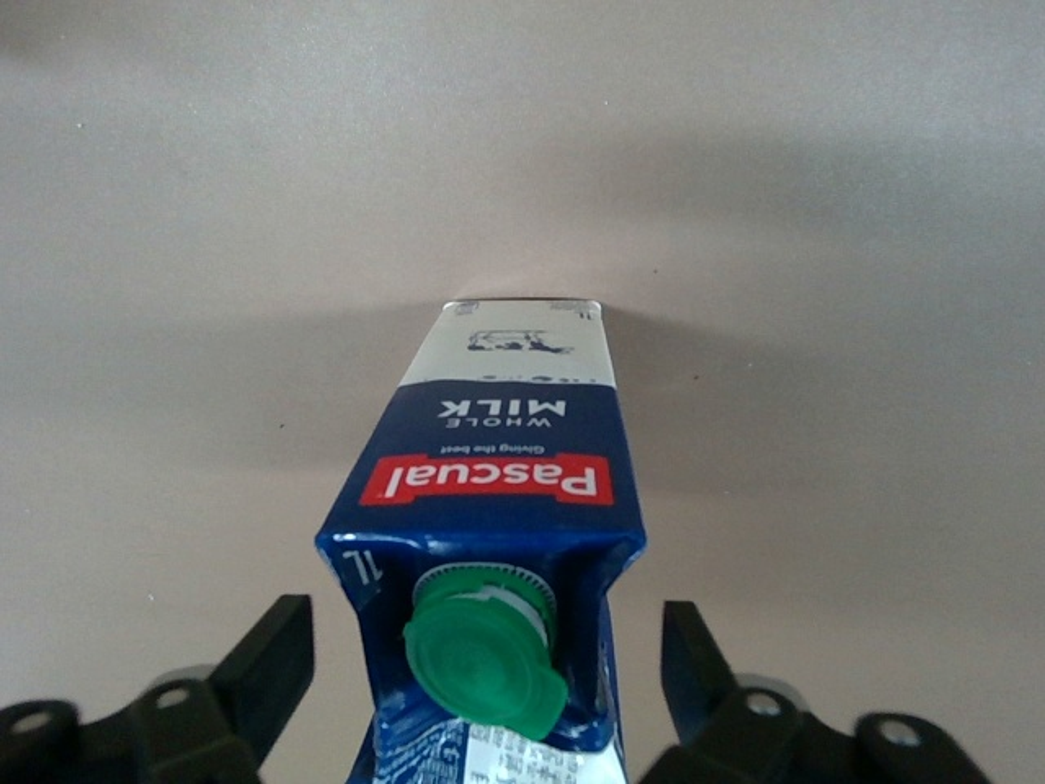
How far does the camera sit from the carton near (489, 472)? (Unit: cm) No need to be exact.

Maybe 15 centimeters.

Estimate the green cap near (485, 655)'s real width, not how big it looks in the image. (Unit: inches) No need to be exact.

Somewhere near 1 inch.

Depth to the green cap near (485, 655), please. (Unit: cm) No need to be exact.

12 centimeters, roughly.

